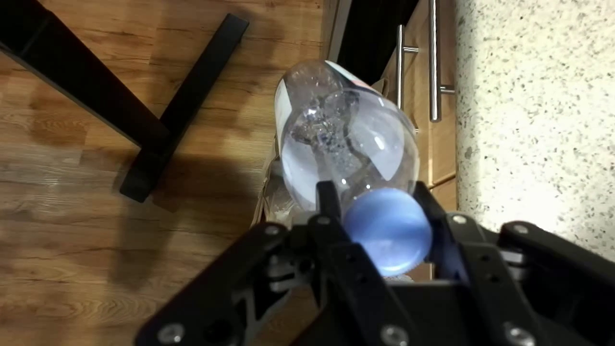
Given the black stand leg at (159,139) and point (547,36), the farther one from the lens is the black stand leg at (159,139).
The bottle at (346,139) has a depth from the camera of 0.18 m.
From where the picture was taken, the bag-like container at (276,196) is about 0.73 m away.
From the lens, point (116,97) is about 0.71 m away.
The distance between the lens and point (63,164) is 1.09 m.
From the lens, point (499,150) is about 0.27 m away.
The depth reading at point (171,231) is 1.07 m.
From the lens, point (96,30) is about 1.20 m away.
